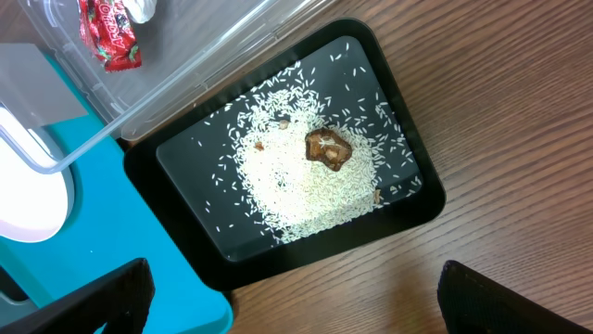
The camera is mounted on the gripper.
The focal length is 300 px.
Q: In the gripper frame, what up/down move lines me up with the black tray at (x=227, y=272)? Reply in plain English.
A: In the gripper frame, the vertical correction needed to align with the black tray at (x=227, y=272) is 7.6 inches down.
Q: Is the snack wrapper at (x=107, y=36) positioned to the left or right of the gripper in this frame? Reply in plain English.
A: Left, no doubt.
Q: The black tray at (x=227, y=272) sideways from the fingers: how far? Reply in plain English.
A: Approximately 3.2 inches left.
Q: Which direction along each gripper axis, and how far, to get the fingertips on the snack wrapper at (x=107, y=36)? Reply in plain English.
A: Shift 6.2 inches left, 2.6 inches up and 7.8 inches forward.
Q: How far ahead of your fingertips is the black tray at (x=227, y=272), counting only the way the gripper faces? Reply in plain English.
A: Approx. 7.9 inches.
